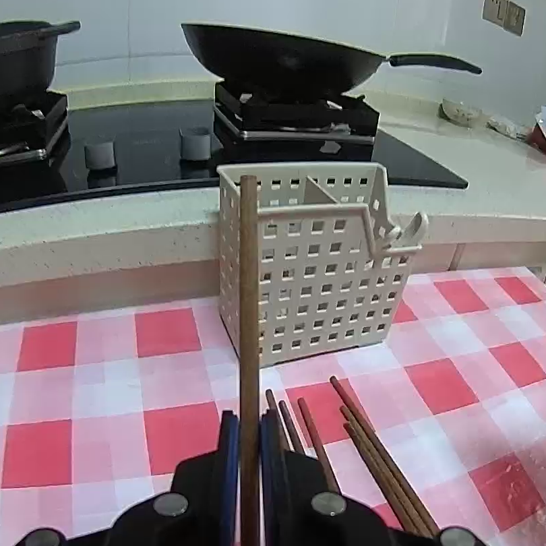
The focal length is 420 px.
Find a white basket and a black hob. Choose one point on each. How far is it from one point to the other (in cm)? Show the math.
White basket: at (336, 263), depth ~ 29.7 cm
Black hob: at (144, 132), depth ~ 52.7 cm
Difference across the image ~ 30.6 cm
Depth difference = 52.7 - 29.7 = 23.0 cm
Straight-line distance = sqrt(difference across the image**2 + depth difference**2) = sqrt(30.6**2 + 23.0**2) = 38.3 cm
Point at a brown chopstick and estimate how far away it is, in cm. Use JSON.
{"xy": [358, 415], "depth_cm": 30.9}
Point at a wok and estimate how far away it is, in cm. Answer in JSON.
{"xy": [283, 65], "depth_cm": 44.4}
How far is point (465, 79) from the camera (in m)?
0.897
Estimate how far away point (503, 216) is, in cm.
42.7
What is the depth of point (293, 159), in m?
0.468
